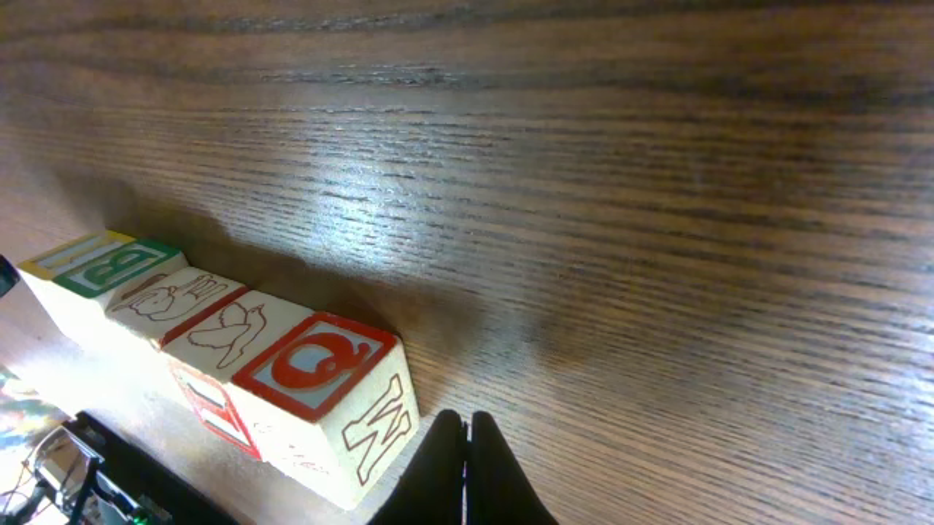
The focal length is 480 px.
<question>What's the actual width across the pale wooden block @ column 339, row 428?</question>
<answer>4 cm</answer>
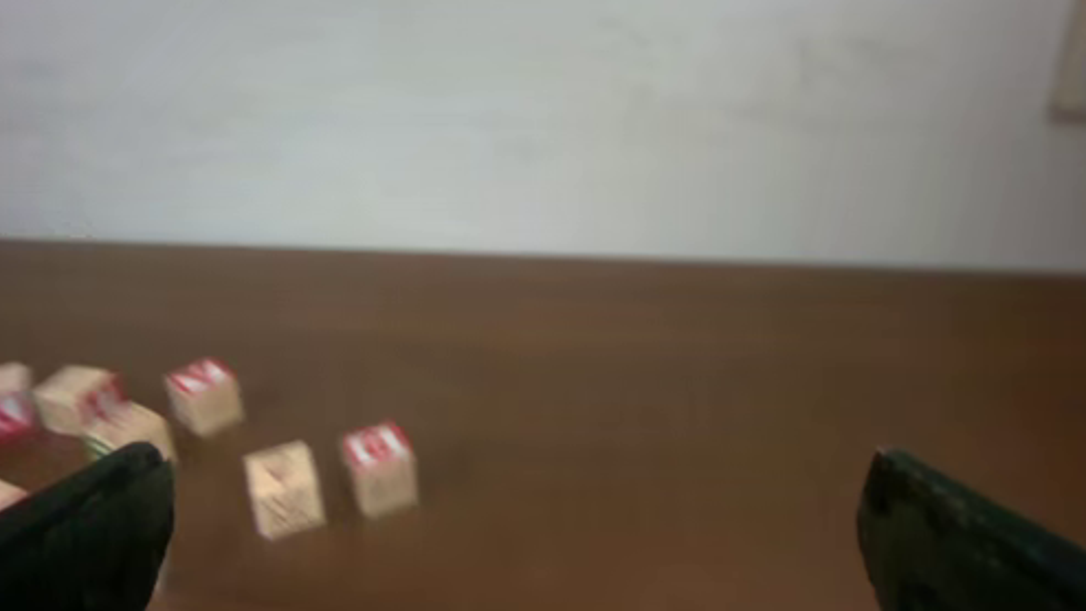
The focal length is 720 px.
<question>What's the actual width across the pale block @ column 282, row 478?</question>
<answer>3 cm</answer>
